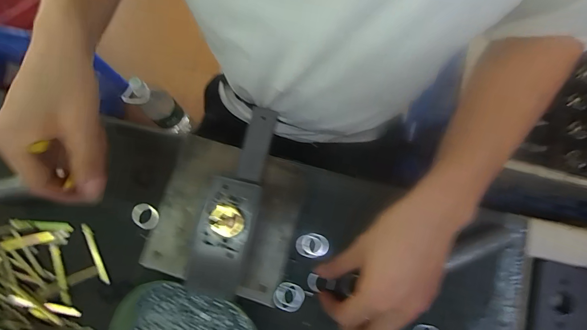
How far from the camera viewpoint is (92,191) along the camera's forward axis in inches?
11.15

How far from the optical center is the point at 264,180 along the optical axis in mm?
340

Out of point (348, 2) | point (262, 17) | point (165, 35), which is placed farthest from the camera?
point (165, 35)

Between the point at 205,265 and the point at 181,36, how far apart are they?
3.105ft

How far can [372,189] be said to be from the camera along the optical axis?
1.049 ft

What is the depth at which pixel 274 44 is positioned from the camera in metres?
0.32

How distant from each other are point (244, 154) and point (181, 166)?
0.07 m

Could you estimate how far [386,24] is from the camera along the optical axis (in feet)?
0.88

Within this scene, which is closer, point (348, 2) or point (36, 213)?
point (348, 2)

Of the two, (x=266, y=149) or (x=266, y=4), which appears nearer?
(x=266, y=4)

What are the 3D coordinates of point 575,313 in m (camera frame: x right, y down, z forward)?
(0.282, 0.149, 0.312)

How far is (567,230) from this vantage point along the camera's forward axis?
345 millimetres

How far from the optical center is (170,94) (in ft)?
3.32

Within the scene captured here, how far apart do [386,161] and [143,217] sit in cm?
31.7

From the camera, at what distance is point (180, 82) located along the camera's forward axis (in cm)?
106.0

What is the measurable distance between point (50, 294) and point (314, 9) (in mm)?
400

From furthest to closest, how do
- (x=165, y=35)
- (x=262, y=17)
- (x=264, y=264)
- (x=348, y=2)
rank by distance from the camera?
(x=165, y=35) > (x=264, y=264) > (x=262, y=17) > (x=348, y=2)

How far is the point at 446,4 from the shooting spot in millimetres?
247

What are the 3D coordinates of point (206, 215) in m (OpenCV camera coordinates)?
(-0.080, 0.046, 0.288)

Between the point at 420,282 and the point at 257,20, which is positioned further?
the point at 257,20

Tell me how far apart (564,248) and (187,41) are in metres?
1.08

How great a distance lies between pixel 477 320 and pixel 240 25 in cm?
39.6

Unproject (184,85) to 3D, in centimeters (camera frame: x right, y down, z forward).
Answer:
(-37.7, -27.5, 107.7)
